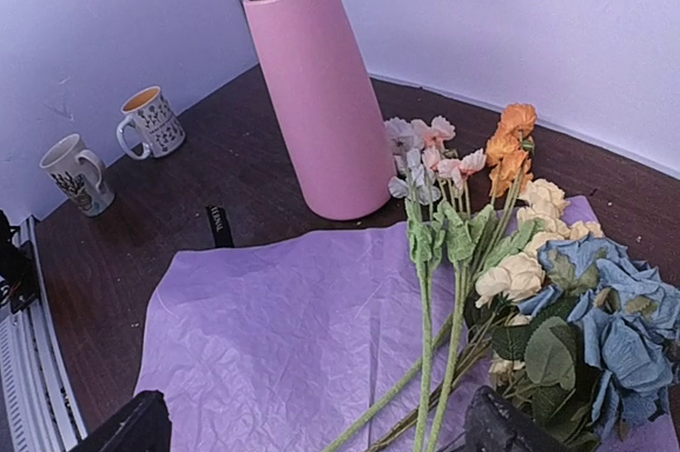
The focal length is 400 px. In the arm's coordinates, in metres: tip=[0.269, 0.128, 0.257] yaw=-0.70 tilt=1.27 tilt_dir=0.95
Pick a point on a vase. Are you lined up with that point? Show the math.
Vase: pixel (317, 78)
Where the gripper would land if lowered vertically: below the image
Offset right in the image ≈ -0.007 m
Offset up in the image ≈ 0.314 m
Image right, in the arm's axes = (cos(yaw), sin(yaw)) = (cos(-0.70), sin(-0.70)) = (0.765, -0.644)
Image up, in the arm's axes = (-sin(yaw), cos(yaw)) = (0.644, 0.765)
Move = offset right × image right + offset up × image up = -0.007 × (0.765, -0.644) + 0.314 × (0.644, 0.765) = (0.197, 0.245) m
Target = tip + move = (0.269, 0.128) + (0.197, 0.245) = (0.466, 0.373) m
Length of the move = √(0.197² + 0.245²) = 0.314 m
Lined up (within 0.02 m)? 0.314 ≥ 0.02, so no
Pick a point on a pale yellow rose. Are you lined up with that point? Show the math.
Pale yellow rose: pixel (540, 239)
Where the gripper would land if lowered vertically: below the image
Offset right in the image ≈ 0.164 m
Offset up in the image ≈ 0.184 m
Image right, in the arm's axes = (cos(yaw), sin(yaw)) = (cos(-0.70), sin(-0.70)) = (0.765, -0.644)
Image up, in the arm's axes = (-sin(yaw), cos(yaw)) = (0.644, 0.765)
Move = offset right × image right + offset up × image up = 0.164 × (0.765, -0.644) + 0.184 × (0.644, 0.765) = (0.244, 0.035) m
Target = tip + move = (0.269, 0.128) + (0.244, 0.035) = (0.513, 0.163) m
Length of the move = √(0.244² + 0.035²) = 0.246 m
Lined up (within 0.02 m)? 0.246 ≥ 0.02, so no
